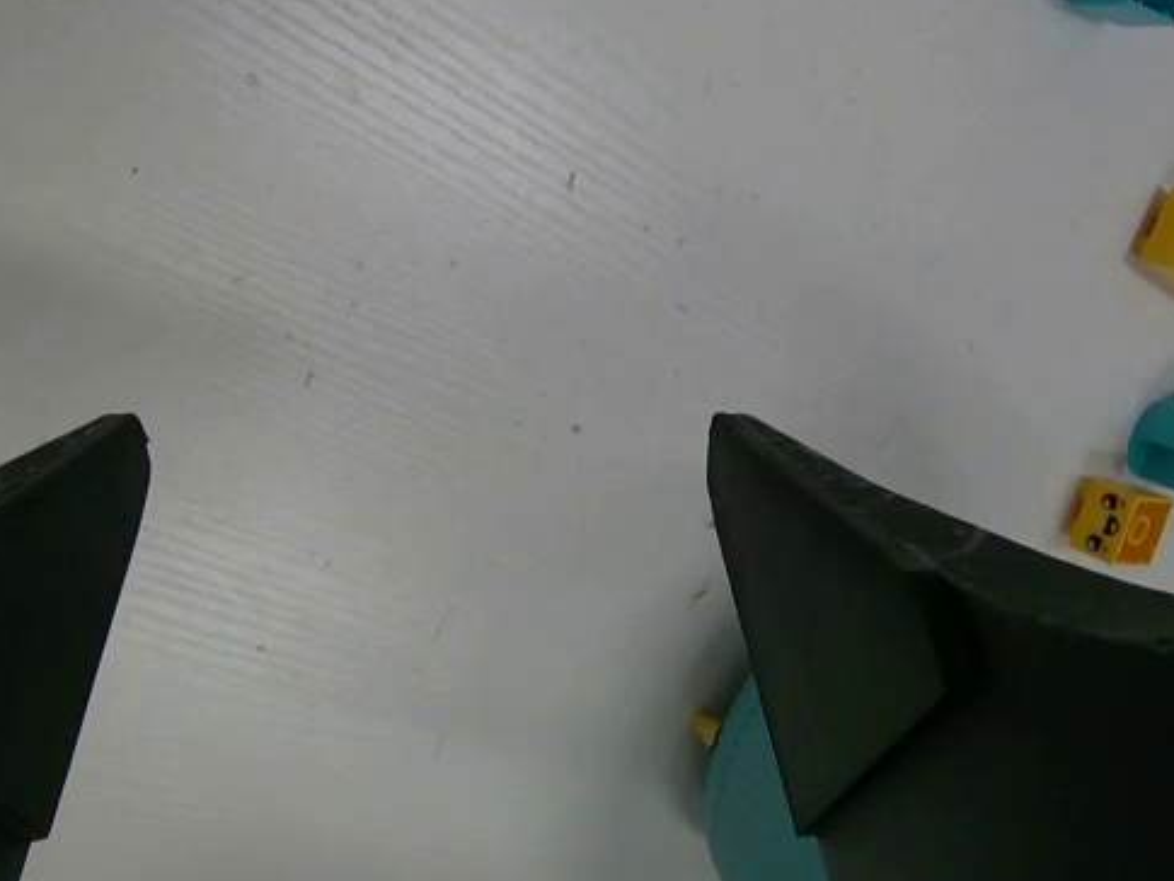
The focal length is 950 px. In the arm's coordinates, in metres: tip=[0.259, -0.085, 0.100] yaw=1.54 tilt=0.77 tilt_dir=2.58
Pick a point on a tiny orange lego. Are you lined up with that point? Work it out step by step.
Tiny orange lego: pixel (1119, 519)
Spot straight below the gripper: (266, 318)
Offset right in the image ~ 0.353 m
Offset up in the image ~ -0.123 m
Image right, in the arm's axes = (cos(yaw), sin(yaw)) = (cos(1.54), sin(1.54)) = (0.031, 1.000)
Image up, in the arm's axes = (-sin(yaw), cos(yaw)) = (-1.000, 0.031)
Move = offset right * image right + offset up * image up = 0.353 * (0.031, 1.000) + (-0.123) * (-1.000, 0.031) = (0.134, 0.349) m
Target = tip + move = (0.259, -0.085) + (0.134, 0.349) = (0.393, 0.264) m
Length of the move = sqrt(0.134**2 + 0.349**2) = 0.374 m
Lined up (within 0.02 m)? 0.374 >= 0.02, so no
